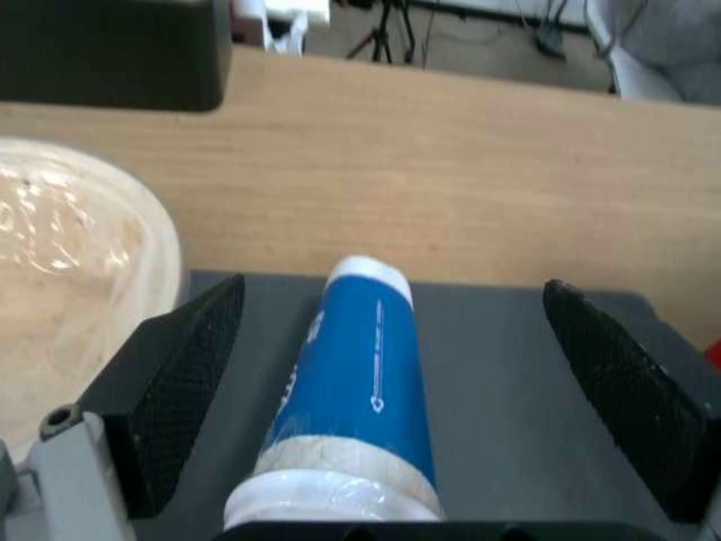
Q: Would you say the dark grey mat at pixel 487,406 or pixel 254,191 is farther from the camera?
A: pixel 254,191
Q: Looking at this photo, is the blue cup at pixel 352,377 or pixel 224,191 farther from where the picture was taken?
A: pixel 224,191
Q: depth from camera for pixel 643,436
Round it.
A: approximately 8 cm
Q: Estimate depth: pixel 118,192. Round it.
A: approximately 19 cm
